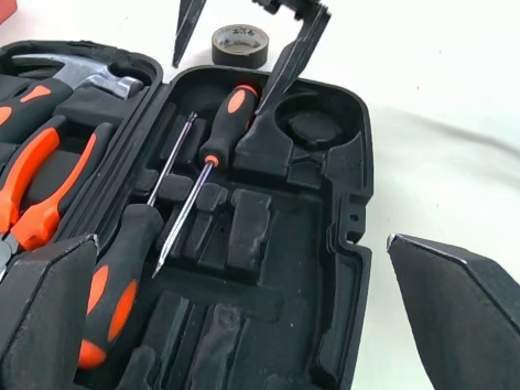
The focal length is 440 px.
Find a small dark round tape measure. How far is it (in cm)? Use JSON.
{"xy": [239, 44], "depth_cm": 37.1}
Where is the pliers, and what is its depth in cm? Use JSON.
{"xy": [7, 230], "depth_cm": 22.8}
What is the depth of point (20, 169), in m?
0.252
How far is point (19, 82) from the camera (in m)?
0.312
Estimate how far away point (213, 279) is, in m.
0.227
